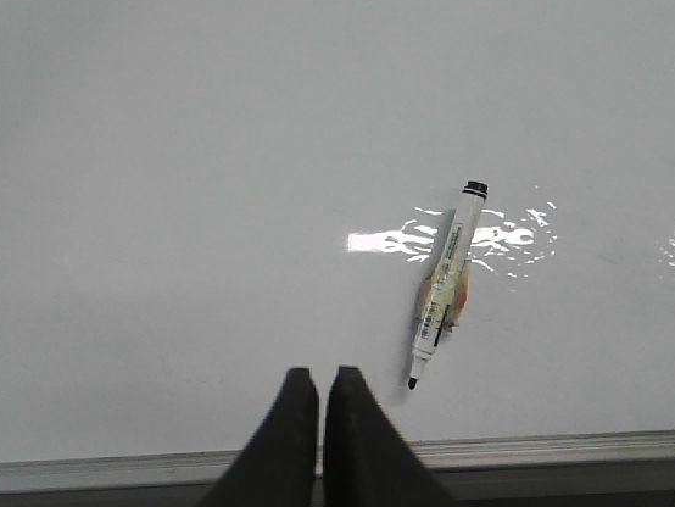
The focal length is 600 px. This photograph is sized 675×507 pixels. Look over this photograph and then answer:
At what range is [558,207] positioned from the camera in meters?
0.406

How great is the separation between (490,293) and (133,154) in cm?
25.3

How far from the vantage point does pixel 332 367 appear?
1.295ft

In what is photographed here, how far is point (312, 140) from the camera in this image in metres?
0.400

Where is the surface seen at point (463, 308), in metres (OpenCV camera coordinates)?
(0.083, 0.037, 0.401)

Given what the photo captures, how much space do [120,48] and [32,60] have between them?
0.189 ft

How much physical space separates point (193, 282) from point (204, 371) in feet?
0.190

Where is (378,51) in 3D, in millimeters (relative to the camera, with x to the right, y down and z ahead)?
(27, -136, 404)

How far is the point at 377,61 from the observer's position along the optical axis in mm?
404

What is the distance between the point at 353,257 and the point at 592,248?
0.521 ft

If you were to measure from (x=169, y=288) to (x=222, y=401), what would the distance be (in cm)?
8.1

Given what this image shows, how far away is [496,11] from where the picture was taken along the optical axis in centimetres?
40.8

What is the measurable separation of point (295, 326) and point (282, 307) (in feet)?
0.049

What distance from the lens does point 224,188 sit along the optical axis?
0.396m

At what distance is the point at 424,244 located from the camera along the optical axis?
1.314 ft

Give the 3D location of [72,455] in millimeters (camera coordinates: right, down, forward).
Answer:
(-168, 127, 382)

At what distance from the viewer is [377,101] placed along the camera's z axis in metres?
0.403

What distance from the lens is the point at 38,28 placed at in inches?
15.51
